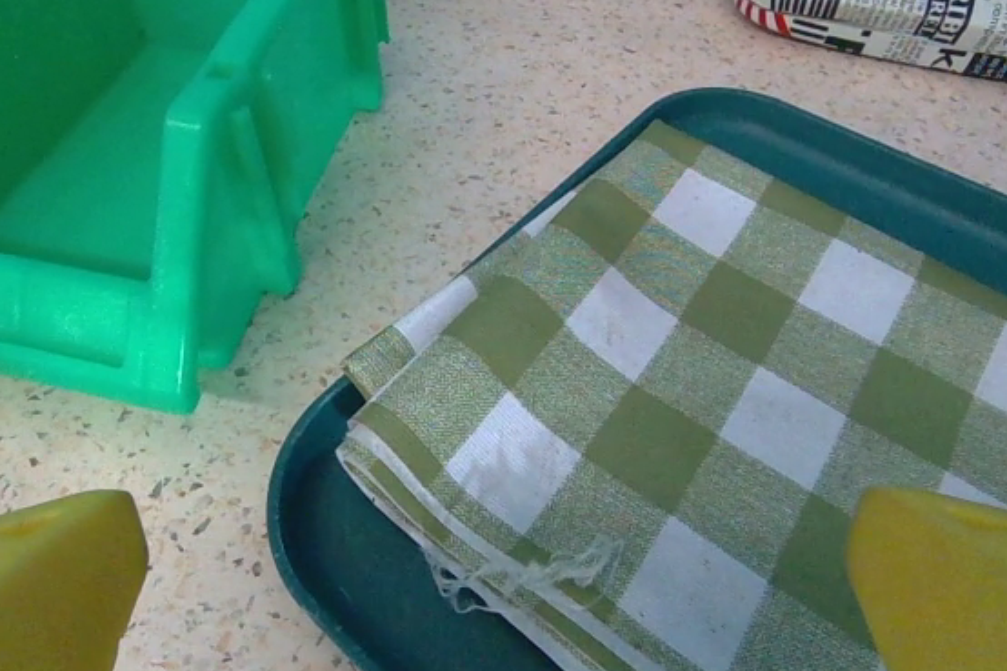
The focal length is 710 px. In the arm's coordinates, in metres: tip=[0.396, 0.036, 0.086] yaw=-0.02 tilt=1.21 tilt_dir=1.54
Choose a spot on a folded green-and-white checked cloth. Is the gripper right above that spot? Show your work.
Folded green-and-white checked cloth: pixel (698, 364)
Going straight down, the gripper lands at: (486, 665)
Gap right in the picture: about 0.057 m
Gap up in the picture: about 0.069 m
Picture right, in the arm's axes = (cos(yaw), sin(yaw)) = (cos(-0.02), sin(-0.02)) = (1.000, -0.020)
Picture up, in the arm's axes = (-sin(yaw), cos(yaw)) = (0.020, 1.000)
Move = gap right * picture right + gap up * picture up = 0.057 * (1.000, -0.020) + 0.069 * (0.020, 1.000) = (0.058, 0.068) m
Target = tip + move = (0.396, 0.036) + (0.058, 0.068) = (0.454, 0.104) m
Length of the move = sqrt(0.058^2 + 0.068^2) = 0.089 m
Lined up (within 0.02 m)? 0.089 >= 0.02, so no
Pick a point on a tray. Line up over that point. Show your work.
Tray: pixel (308, 519)
Going straight down, the gripper lands at: (486, 665)
Gap right in the picture: about -0.041 m
Gap up in the picture: about 0.029 m
Picture right, in the arm's axes = (cos(yaw), sin(yaw)) = (cos(-0.02), sin(-0.02)) = (1.000, -0.020)
Picture up, in the arm's axes = (-sin(yaw), cos(yaw)) = (0.020, 1.000)
Move = gap right * picture right + gap up * picture up = -0.041 * (1.000, -0.020) + 0.029 * (0.020, 1.000) = (-0.040, 0.030) m
Target = tip + move = (0.396, 0.036) + (-0.040, 0.030) = (0.356, 0.066) m
Length of the move = sqrt((-0.040)^2 + 0.030^2) = 0.050 m
Lined up already (within 0.02 m)? 0.050 >= 0.02, so no
